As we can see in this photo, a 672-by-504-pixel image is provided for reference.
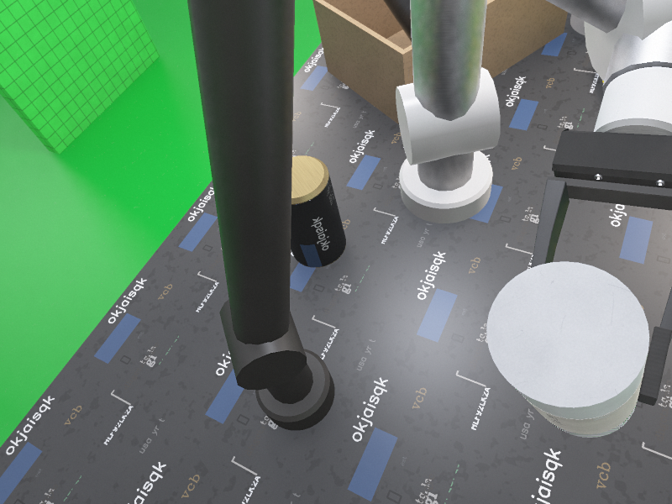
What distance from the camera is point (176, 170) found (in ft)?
6.304

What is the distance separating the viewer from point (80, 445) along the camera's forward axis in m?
0.513

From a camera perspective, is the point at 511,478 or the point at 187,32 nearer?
the point at 511,478

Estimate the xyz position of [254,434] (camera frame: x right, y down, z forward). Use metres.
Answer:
(-0.078, 0.177, 0.489)

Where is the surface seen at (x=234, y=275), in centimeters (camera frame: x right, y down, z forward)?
(-6.2, 1.4, 31.1)

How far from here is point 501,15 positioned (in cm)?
65.5

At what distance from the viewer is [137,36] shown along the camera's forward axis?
2.272 m

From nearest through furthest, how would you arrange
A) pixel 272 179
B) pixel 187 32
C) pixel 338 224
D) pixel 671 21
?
1. pixel 272 179
2. pixel 671 21
3. pixel 338 224
4. pixel 187 32

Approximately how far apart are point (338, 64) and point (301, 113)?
93mm

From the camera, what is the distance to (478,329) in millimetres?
512

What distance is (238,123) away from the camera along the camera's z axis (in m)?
0.222

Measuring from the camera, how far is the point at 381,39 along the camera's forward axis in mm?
623

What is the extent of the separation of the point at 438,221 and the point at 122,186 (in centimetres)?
164.1

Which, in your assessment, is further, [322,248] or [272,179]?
[322,248]

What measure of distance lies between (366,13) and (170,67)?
1.842m

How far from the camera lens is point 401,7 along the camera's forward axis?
0.661 meters

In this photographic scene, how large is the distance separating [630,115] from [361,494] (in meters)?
0.361
